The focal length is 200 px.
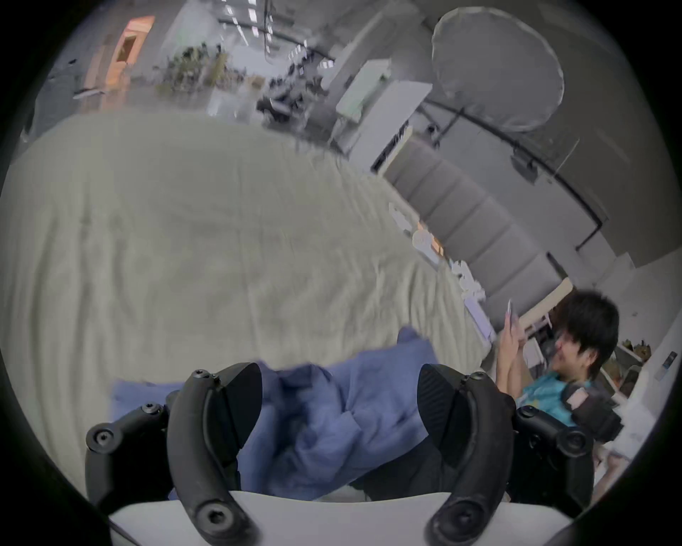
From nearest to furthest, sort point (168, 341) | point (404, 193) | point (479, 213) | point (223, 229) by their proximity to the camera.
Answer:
point (168, 341)
point (223, 229)
point (479, 213)
point (404, 193)

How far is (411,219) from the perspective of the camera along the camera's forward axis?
88.8 centimetres

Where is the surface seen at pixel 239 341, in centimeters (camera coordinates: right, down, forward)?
(-11.2, 7.5, 19.7)

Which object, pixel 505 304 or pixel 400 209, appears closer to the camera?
pixel 505 304

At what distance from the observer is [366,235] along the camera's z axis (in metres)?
0.528

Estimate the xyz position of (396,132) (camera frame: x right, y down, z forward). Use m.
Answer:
(0.745, -1.896, 2.222)

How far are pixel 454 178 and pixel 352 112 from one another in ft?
10.699

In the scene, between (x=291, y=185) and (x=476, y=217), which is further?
(x=476, y=217)

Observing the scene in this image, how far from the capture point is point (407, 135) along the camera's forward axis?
40.00 inches

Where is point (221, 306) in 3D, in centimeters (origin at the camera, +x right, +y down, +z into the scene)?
(-14.1, 3.8, 20.9)

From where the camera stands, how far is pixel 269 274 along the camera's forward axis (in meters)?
0.279

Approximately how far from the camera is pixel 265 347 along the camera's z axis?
0.690 ft

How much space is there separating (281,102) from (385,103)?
1995mm

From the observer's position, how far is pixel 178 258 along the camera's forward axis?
207 millimetres

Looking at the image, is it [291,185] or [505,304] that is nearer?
[291,185]

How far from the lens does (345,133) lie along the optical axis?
137.87 inches

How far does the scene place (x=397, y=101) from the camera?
225.2 centimetres

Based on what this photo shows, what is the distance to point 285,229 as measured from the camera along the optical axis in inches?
14.29

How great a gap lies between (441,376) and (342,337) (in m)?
0.206

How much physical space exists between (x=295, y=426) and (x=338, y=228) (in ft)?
1.344

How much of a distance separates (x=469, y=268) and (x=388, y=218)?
0.426 m

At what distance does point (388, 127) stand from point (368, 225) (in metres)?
2.722

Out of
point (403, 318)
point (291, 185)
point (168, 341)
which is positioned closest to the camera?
point (168, 341)
